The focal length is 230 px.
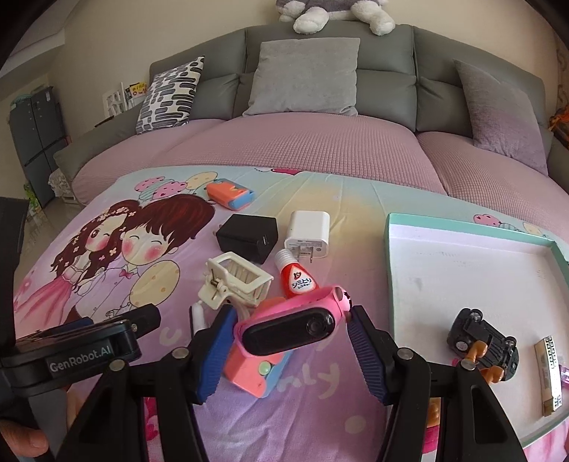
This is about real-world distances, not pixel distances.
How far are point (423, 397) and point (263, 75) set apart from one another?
928 millimetres

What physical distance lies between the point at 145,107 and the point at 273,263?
1.195 m

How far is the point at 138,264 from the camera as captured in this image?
238 mm

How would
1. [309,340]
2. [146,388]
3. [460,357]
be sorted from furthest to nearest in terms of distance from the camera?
[460,357], [309,340], [146,388]

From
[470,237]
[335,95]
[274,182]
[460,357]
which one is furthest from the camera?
[335,95]

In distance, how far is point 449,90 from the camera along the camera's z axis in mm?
587

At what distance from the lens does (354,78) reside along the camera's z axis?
66.3cm

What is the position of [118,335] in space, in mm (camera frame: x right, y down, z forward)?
(-78, 47, 77)

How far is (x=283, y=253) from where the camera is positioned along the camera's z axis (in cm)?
21.0

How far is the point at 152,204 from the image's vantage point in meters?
0.325

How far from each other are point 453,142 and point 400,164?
1.198ft

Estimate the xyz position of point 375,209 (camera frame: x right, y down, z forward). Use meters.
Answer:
(0.113, -0.028, 0.268)

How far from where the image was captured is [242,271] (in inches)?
7.45

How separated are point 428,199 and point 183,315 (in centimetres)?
34.4

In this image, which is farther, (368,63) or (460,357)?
(368,63)

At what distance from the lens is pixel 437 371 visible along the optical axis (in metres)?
0.059

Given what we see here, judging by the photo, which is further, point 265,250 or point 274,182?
point 274,182

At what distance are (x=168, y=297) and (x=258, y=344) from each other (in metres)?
0.146

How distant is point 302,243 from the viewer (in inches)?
8.49

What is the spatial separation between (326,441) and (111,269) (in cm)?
30.4

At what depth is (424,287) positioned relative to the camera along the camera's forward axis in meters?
0.176

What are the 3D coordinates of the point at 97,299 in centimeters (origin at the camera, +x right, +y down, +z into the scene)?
(-22.6, 7.6, 19.6)
